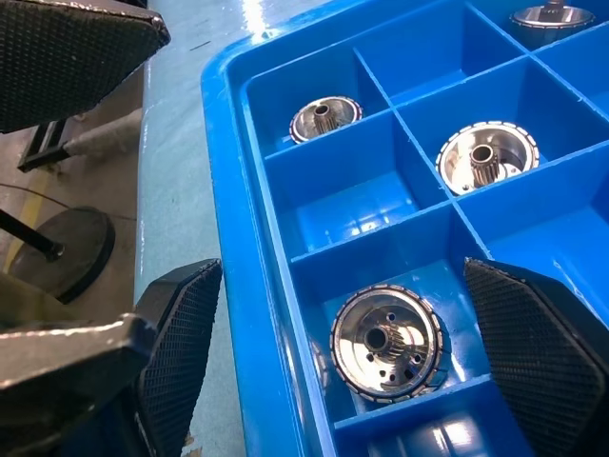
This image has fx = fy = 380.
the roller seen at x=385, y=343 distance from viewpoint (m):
0.115
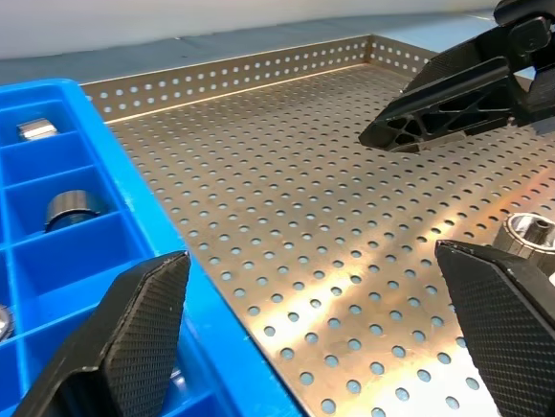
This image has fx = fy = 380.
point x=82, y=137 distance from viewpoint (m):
0.244
